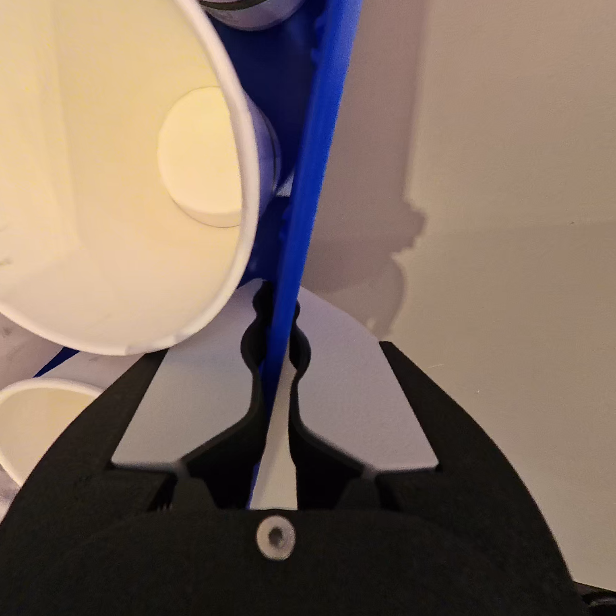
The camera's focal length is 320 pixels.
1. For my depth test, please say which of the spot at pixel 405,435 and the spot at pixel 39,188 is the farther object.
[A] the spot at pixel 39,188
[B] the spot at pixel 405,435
[A] the spot at pixel 39,188
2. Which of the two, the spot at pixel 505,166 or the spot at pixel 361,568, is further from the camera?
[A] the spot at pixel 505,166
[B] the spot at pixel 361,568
[A] the spot at pixel 505,166
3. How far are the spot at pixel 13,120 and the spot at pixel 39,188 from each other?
1.8 cm
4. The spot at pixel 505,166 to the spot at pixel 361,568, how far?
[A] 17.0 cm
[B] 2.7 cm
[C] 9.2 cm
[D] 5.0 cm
[A] 17.0 cm
